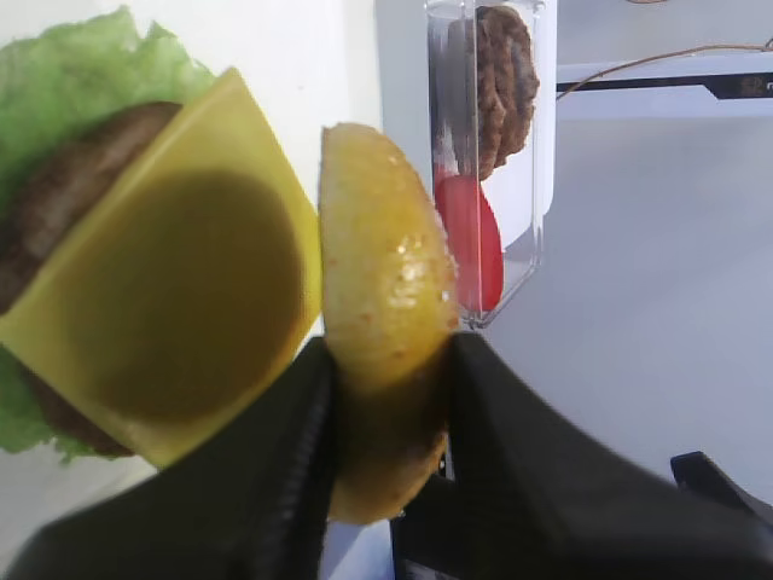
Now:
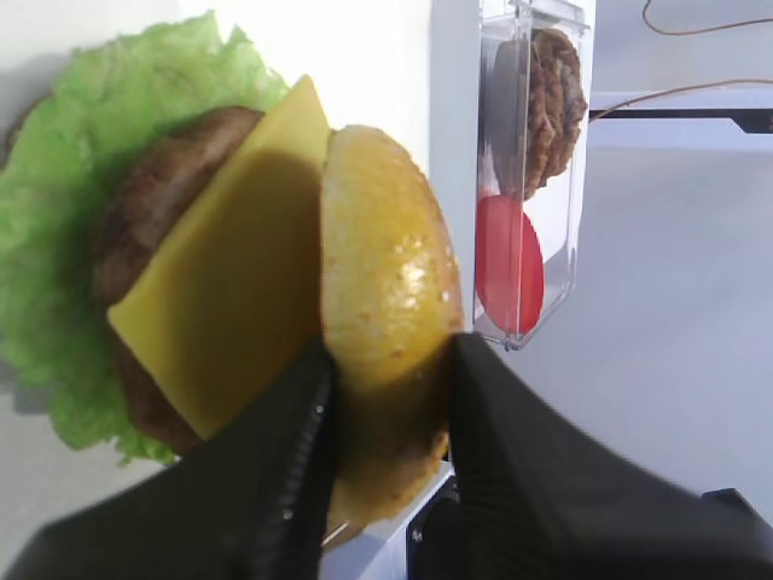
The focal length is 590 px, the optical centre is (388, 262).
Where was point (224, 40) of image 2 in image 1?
[142, 35]
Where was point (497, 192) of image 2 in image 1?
[456, 172]
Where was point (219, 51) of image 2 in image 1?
[136, 47]
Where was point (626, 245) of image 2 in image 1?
[607, 217]
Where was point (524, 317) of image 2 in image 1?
[487, 295]
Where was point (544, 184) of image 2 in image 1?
[502, 162]
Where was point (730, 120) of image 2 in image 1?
[702, 87]
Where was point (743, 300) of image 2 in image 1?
[724, 265]
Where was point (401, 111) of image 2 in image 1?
[350, 96]
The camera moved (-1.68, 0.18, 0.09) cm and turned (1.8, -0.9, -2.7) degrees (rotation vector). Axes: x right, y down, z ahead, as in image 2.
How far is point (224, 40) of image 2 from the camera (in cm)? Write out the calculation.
Same point in image 1: (142, 35)
Lens distortion: small
Without the rotation = (142, 35) rotated by (-1.8, 0.9, 2.7) degrees = (166, 46)
Disparity in x = 166 - 224 = -58 px
Pixels from centre = 166 - 388 = -222 px
Depth = (focal length * move right - pixels from centre * move ahead) / disparity = (590 * (-1.68) - (-222) * 0.09) / (-58) = (-991.2 - (-19.98)) / (-58) = -971.22 / (-58) = 16.7 cm
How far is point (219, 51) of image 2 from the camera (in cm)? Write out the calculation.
Same point in image 1: (136, 47)
Lens distortion: small
Without the rotation = (136, 47) rotated by (-1.8, 0.9, 2.7) degrees = (159, 58)
Disparity in x = 159 - 219 = -60 px
Pixels from centre = 159 - 388 = -229 px
Depth = (focal length * move right - pixels from centre * move ahead) / disparity = (590 * (-1.68) - (-229) * 0.09) / (-60) = (-991.2 - (-20.61)) / (-60) = -970.59 / (-60) = 16.2 cm
